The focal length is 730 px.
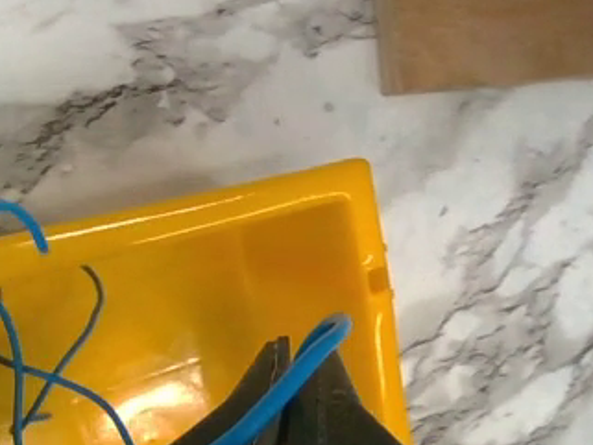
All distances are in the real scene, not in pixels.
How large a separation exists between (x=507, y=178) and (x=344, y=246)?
155 mm

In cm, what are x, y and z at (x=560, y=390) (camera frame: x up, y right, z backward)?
(-8.6, 13.5, -35.7)

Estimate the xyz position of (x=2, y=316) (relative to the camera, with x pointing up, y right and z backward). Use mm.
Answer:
(-29, -90, -226)

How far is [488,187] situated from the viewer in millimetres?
327

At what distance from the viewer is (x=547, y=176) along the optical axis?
345 millimetres

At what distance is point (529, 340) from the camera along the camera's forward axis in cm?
34.4

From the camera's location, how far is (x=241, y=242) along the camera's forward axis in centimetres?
26.6

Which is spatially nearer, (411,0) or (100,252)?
(100,252)

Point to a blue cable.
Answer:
(220,442)

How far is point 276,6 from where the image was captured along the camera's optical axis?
27.4 centimetres

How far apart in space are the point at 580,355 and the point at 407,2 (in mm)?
201

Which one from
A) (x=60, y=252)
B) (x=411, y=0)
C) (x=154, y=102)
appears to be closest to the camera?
(x=60, y=252)

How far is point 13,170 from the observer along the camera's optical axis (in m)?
0.234

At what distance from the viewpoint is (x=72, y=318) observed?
0.788 ft

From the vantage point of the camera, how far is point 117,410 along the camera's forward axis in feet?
0.816

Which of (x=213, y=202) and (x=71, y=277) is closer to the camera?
(x=213, y=202)

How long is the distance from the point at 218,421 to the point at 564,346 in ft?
0.981

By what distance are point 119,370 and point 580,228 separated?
23.6cm
